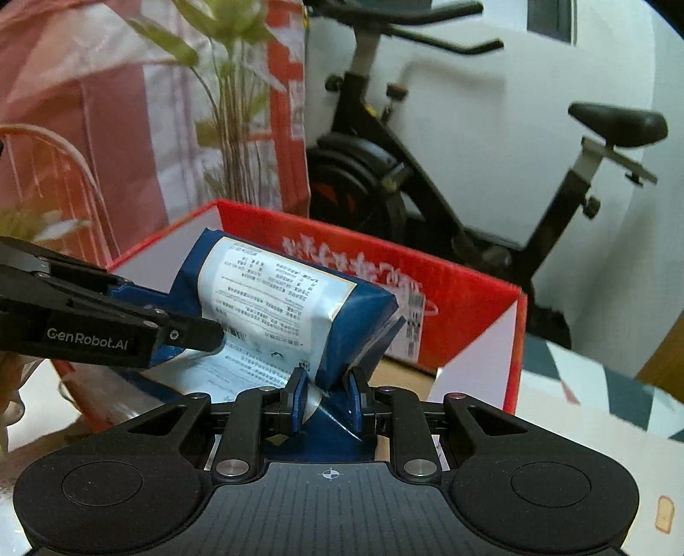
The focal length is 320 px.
Query: Which of these two is further from the camera: pixel (252, 326), pixel (517, 456)?
Result: Pixel (252, 326), I'd say.
Query: What is the depth value of pixel (456, 331)? [centimetres]
Result: Maybe 24.1 cm.
Query: Checking: how far is pixel (95, 102) from my camera right now? [centimetres]
Result: 29.5 cm.
Query: Tell me the distance between pixel (319, 337) and pixel (327, 308). [centimetres]
Result: ~1.4 cm
Query: Verify: pixel (319, 337) has smaller depth from the camera than pixel (261, 392).
Result: No.
Query: Measure the straight-line distance from pixel (456, 331) to pixel (252, 326). [centimetres]
Result: Roughly 16.4 cm.
Query: Along the viewing direction, how far away is pixel (327, 308)? [centimetres]
Result: Pixel (327, 308) sits about 14.0 cm away.
